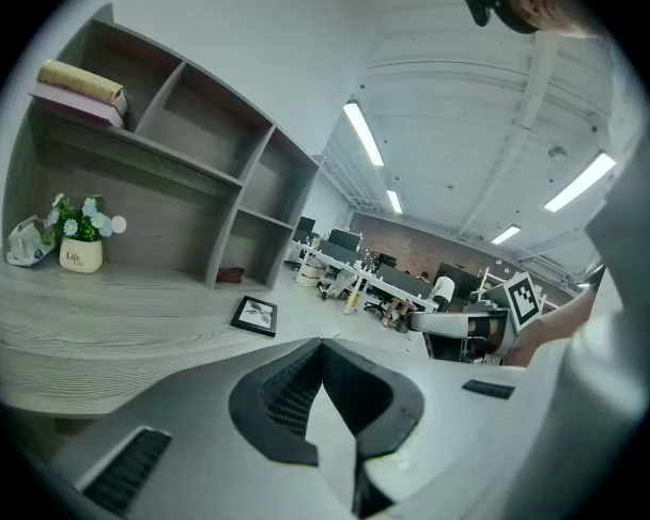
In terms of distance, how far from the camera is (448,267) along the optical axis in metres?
4.216

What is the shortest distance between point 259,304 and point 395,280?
221.3 cm

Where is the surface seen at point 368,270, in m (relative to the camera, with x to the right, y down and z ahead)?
(0.751, 0.188, 2.744)

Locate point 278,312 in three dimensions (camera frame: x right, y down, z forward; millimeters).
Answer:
(-154, 175, 512)

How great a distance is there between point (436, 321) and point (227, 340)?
15.17 inches

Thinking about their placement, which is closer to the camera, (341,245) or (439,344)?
(439,344)

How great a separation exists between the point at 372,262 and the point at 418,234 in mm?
3001

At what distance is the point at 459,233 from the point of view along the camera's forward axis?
403.7 centimetres

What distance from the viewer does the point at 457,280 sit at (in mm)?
4046

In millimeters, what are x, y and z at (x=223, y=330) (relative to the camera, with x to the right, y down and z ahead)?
(-233, 165, 322)

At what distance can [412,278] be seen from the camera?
7.139 ft

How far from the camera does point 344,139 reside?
2.543 meters

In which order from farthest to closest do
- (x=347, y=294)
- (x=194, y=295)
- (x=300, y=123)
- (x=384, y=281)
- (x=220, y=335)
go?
1. (x=347, y=294)
2. (x=384, y=281)
3. (x=300, y=123)
4. (x=194, y=295)
5. (x=220, y=335)

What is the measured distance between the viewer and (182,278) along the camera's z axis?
42.0 cm

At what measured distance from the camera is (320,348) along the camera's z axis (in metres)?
0.098

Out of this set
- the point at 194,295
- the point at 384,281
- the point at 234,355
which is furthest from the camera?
the point at 384,281

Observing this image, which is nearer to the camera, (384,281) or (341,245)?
(384,281)

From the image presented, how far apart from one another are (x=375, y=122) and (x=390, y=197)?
7.069ft

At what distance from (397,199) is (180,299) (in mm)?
4403

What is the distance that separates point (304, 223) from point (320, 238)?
47.2 centimetres

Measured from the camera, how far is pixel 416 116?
59.76 inches

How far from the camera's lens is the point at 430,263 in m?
4.468

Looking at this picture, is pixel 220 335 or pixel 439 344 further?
pixel 220 335
